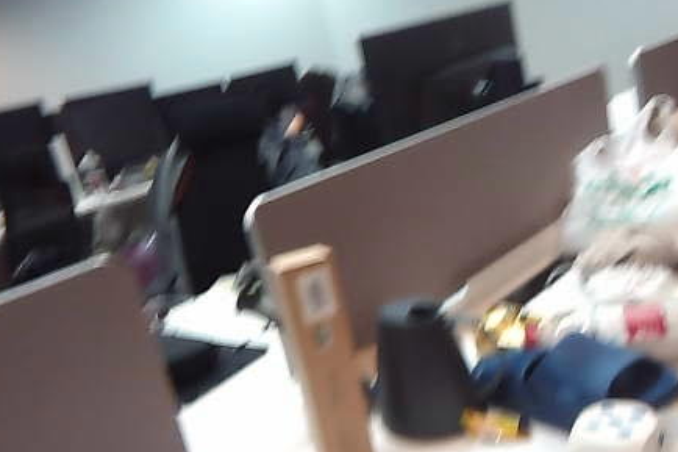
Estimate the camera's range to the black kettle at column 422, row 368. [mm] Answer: 927 mm.
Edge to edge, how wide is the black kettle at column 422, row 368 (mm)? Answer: 121 mm.
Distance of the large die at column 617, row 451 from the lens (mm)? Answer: 723 mm.
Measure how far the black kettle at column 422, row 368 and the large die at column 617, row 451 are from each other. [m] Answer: 0.27 m.
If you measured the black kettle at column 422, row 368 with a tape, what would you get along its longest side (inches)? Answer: 7 in.
